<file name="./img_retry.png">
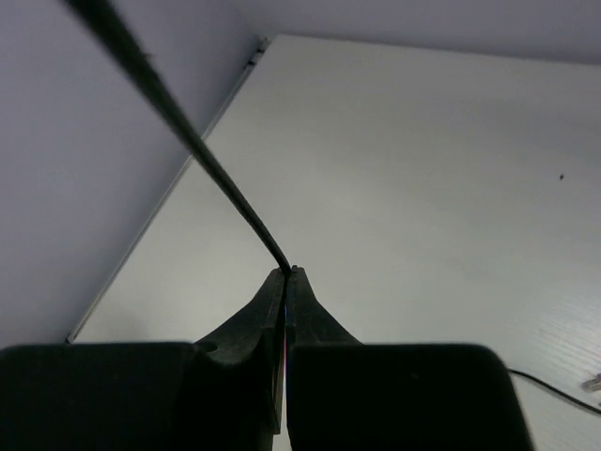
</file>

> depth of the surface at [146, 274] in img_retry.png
586 millimeters
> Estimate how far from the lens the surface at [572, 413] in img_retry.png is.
283 millimeters
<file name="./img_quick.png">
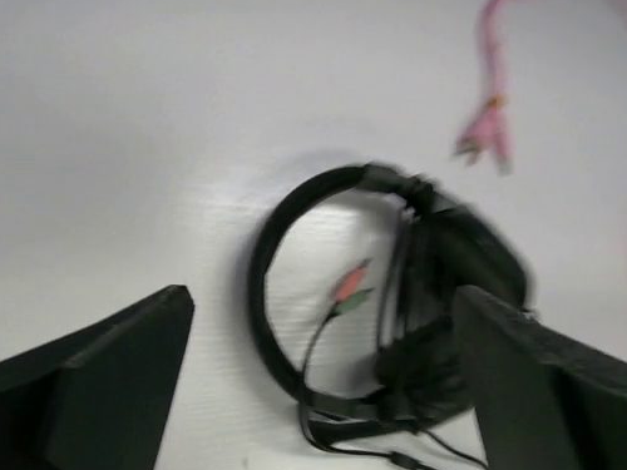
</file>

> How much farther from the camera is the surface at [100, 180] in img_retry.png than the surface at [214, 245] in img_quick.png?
300 millimeters
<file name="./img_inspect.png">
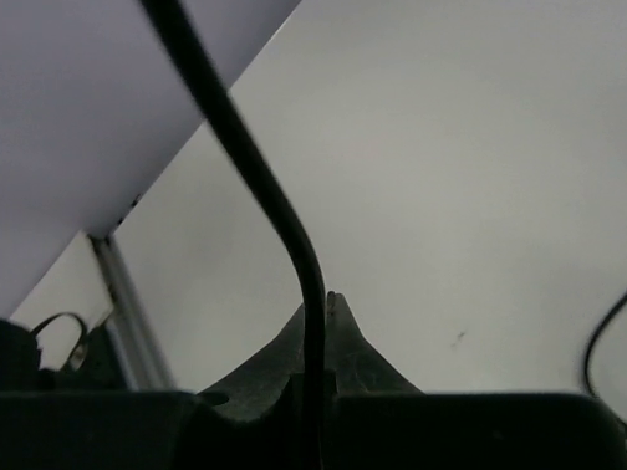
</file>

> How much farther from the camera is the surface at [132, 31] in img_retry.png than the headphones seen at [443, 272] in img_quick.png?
257 millimeters
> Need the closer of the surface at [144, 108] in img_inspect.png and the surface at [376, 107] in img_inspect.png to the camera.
The surface at [376, 107] in img_inspect.png
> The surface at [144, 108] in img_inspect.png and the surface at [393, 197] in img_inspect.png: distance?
403 millimeters
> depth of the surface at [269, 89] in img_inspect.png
536 millimeters
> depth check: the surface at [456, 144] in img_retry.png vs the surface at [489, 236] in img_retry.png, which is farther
The surface at [456, 144] in img_retry.png
